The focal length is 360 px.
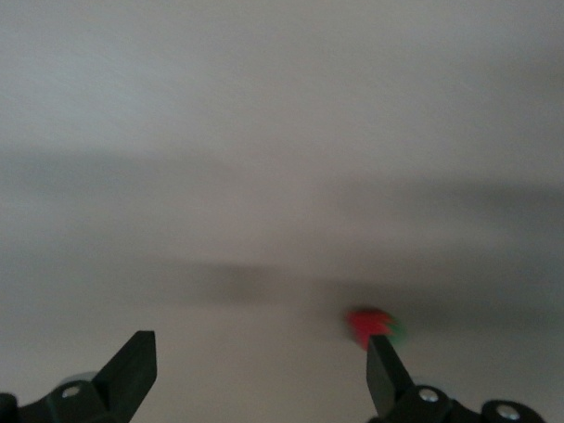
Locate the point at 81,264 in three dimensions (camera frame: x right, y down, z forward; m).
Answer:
(-0.152, 0.040, 0.271)

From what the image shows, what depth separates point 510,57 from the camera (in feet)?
0.765

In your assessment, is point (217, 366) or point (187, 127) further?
point (217, 366)

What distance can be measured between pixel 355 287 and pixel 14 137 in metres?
0.268

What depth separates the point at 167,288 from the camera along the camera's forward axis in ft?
0.894

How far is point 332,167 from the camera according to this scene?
9.91 inches

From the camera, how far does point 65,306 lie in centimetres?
27.8

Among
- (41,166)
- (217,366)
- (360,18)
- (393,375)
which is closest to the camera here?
(393,375)

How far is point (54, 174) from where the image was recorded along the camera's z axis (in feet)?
0.848

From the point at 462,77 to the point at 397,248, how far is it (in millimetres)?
123

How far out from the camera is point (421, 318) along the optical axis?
0.272m

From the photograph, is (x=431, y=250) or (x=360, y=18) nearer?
(x=360, y=18)

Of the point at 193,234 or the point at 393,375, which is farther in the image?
the point at 193,234

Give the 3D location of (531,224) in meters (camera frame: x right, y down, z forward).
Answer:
(0.180, 0.009, 0.256)

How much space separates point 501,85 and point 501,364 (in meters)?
0.210

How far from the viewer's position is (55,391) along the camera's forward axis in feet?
0.342

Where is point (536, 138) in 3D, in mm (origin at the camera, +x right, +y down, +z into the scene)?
(174, -50, 243)

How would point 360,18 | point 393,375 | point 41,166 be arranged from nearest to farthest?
1. point 393,375
2. point 360,18
3. point 41,166

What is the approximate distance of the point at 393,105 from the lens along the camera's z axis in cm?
24.2

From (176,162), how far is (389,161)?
0.149 m

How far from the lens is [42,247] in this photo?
0.269 metres

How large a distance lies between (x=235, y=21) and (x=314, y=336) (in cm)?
23.1

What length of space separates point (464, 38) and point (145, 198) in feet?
0.793
